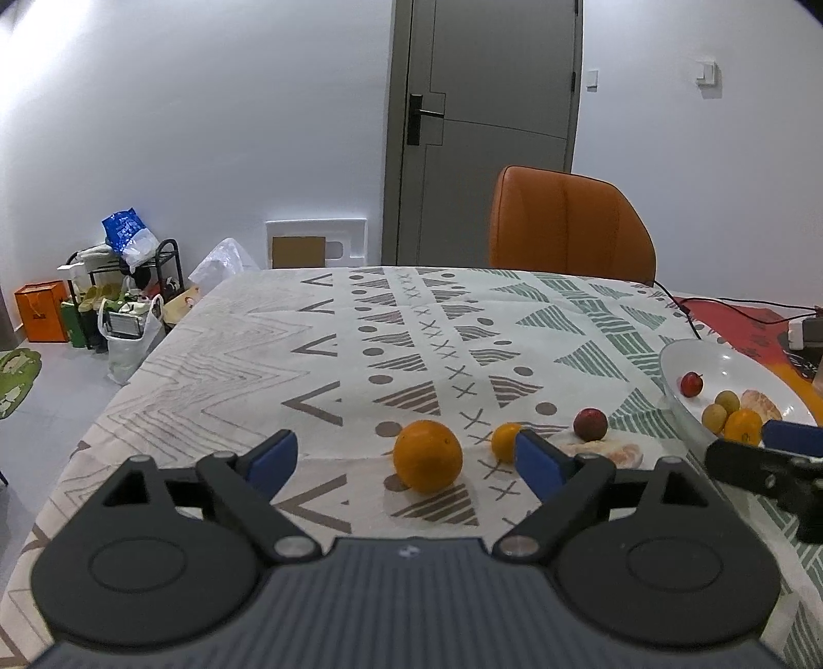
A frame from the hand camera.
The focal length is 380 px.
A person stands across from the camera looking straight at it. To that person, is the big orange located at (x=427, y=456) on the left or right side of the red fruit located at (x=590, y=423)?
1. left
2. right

2

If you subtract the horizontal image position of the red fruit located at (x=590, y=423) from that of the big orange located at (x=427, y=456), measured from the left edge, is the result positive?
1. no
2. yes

1

